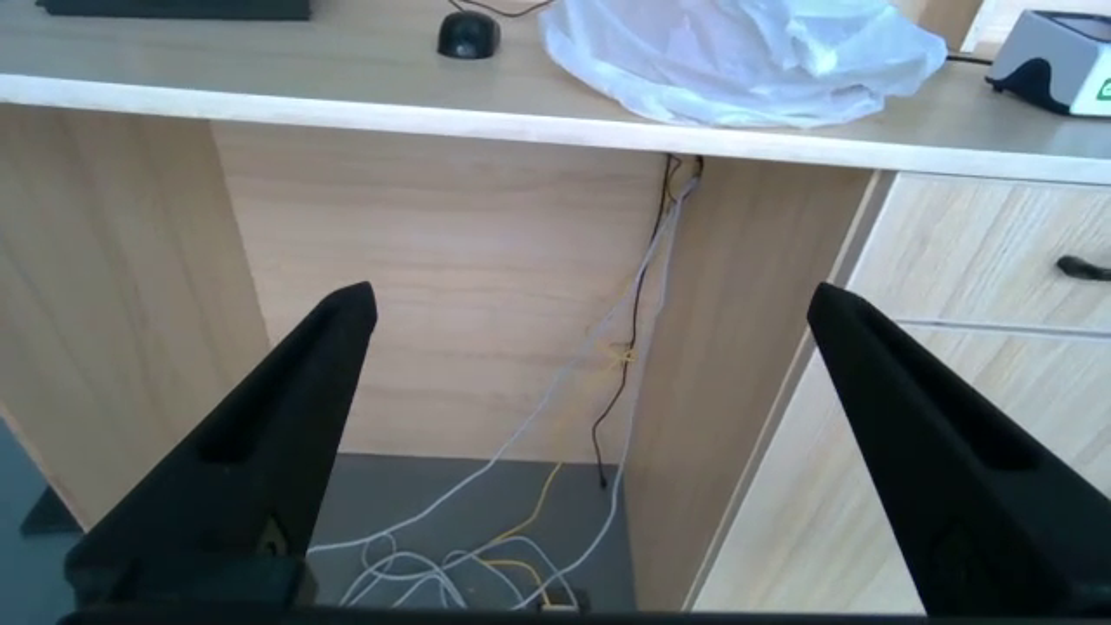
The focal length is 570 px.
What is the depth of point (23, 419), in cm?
55.8
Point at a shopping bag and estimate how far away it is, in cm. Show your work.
Position in the image: (747, 61)
Edges: (556, 64), (943, 64)
Size in pixels = 943 - 556 = 387 px
Real size: about 23.8 cm
Distance = focal length * real size / size in pixels = 570 * 23.8 / 387 = 35.1 cm
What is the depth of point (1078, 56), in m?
0.46
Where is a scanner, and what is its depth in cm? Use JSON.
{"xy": [1059, 37], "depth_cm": 47.0}
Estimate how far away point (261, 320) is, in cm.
98.5
